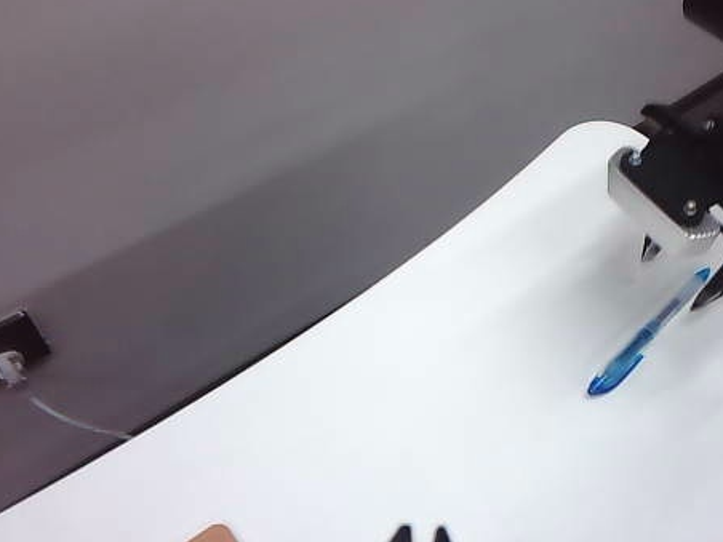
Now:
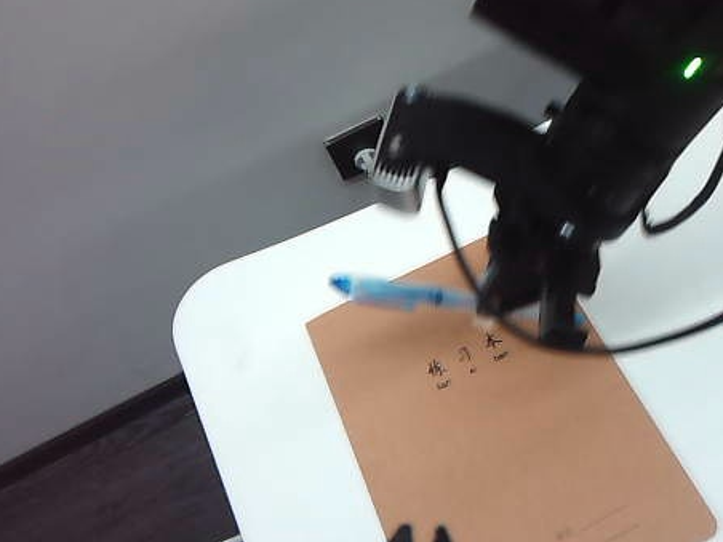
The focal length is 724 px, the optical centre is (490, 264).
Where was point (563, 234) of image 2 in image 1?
moved
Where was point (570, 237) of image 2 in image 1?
moved
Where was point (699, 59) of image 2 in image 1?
moved
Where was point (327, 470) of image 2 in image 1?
out of view
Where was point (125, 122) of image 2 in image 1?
out of view
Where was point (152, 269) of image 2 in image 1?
out of view
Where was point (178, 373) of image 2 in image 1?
out of view
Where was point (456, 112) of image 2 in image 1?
moved
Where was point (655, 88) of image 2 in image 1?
moved
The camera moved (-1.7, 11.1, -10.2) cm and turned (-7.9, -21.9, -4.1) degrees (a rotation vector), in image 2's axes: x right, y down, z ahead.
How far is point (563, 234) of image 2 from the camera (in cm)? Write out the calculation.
Match in image 1: it moved, so can't triangulate
Depth ≈ 33.5 cm
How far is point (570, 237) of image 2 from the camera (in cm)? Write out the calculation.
Match in image 1: it moved, so can't triangulate
Depth ≈ 33.5 cm
